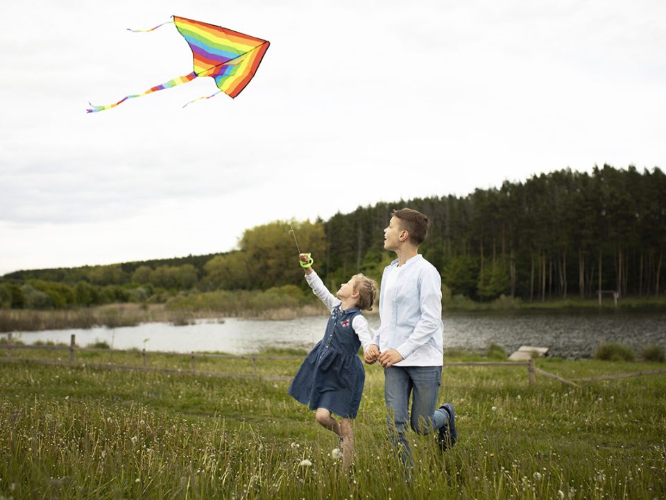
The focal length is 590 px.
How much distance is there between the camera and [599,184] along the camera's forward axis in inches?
2790

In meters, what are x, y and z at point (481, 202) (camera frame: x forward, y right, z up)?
(69.94, 17.62, 5.63)

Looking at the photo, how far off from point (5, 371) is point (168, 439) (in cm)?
1038

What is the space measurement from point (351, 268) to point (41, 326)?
42.3m

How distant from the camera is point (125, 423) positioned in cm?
557

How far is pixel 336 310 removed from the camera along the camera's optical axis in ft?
17.0

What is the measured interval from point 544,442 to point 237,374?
8296 millimetres

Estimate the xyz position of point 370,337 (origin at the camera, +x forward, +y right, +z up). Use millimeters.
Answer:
(4613, 295, -680)

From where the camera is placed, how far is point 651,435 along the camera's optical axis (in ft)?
24.8

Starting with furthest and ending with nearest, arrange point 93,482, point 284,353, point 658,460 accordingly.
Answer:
point 284,353 > point 658,460 > point 93,482

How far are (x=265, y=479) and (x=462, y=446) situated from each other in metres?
1.98

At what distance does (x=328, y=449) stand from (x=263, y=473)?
2.32 feet

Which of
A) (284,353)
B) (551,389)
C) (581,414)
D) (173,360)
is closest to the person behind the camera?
(581,414)

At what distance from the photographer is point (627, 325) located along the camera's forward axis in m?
37.7

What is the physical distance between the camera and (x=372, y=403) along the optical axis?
10383mm

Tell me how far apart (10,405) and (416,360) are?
4602mm

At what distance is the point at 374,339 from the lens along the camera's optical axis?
4.53 m

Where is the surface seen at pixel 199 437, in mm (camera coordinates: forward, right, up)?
(5199, -1175, -1652)

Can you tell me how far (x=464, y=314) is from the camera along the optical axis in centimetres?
5412

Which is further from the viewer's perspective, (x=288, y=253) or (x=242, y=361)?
(x=288, y=253)

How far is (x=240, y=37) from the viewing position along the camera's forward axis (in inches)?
257

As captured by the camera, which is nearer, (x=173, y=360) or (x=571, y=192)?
(x=173, y=360)

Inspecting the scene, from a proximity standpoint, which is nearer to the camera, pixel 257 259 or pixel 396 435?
pixel 396 435
